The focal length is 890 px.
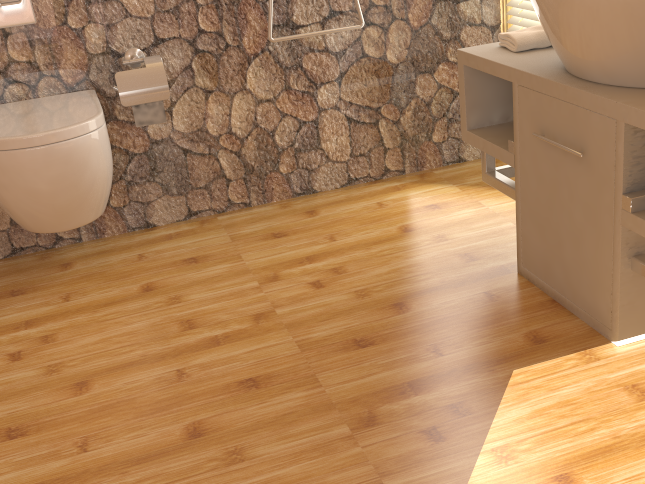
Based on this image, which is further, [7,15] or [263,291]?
[7,15]

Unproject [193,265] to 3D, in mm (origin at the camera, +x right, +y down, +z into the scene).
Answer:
(-402, 74, 2784)

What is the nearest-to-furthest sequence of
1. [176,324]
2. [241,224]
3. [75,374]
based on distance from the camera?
[75,374], [176,324], [241,224]

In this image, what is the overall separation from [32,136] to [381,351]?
110 centimetres

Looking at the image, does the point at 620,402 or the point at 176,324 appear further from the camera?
the point at 176,324

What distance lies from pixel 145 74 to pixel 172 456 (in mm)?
1391

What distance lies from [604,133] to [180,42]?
1.54 m

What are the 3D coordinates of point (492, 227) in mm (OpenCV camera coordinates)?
(536, -45, 2784)

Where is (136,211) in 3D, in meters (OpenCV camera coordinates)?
(-0.64, -0.10, 3.08)

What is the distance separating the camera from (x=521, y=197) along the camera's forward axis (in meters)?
2.34

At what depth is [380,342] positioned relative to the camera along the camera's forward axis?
7.16 feet

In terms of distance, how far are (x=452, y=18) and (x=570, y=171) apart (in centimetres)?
129

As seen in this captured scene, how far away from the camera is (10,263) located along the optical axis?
2.99 m

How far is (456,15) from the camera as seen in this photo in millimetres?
3188

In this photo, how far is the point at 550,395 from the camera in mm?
1874

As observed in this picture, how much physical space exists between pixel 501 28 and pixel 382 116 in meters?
0.54

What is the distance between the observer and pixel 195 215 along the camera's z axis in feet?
10.3

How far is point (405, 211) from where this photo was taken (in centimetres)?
301

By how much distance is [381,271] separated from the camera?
2575 millimetres

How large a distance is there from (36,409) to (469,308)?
3.59 feet

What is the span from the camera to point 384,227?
2893mm

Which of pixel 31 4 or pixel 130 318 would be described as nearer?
pixel 130 318

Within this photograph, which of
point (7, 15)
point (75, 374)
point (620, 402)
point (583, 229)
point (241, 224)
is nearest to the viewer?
point (620, 402)
